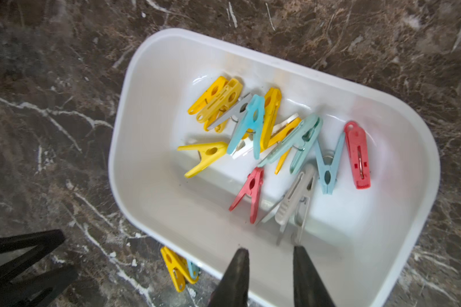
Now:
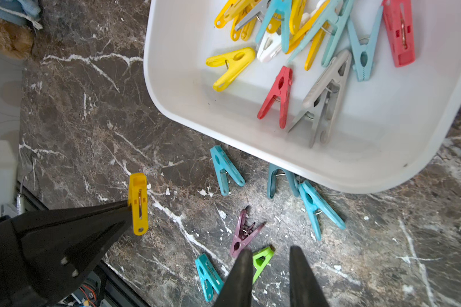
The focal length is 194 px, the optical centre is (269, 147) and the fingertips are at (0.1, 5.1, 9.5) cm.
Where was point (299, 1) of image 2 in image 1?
[270, 118]
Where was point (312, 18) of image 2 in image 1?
[283, 130]
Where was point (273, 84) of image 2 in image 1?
[245, 182]
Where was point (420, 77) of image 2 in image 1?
[375, 201]
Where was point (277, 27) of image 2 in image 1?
[249, 133]
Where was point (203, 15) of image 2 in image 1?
[175, 100]
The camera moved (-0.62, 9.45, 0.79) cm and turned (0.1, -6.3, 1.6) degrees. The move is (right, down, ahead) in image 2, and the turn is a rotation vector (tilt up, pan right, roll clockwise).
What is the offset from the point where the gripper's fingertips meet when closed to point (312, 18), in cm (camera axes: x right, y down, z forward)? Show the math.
Same point in image 1: (283, 130)
Lens distortion: small
Without the rotation = (283, 130) rotated by (-0.1, 6.3, -1.6) degrees = (304, 129)
Disparity in y = 129 - 18 = 111 px
Pixels from centre = 129 - 147 = -18 px
Depth = (focal length * move down - pixels from centre * move ahead) / disparity = (194 * 9.45 - (-18) * 0.79) / 111 = (1833.3 - (-14.22)) / 111 = 1847.52 / 111 = 16.6 cm
Right of the camera: about 3.7 cm
Down from the camera: about -10.4 cm
Offset = (right, down, depth) - fingertips = (3.7, -10.4, 16.6) - (0.1, 5.1, 9.5) = (3.6, -15.5, 7.1) cm
Between the fingers? no
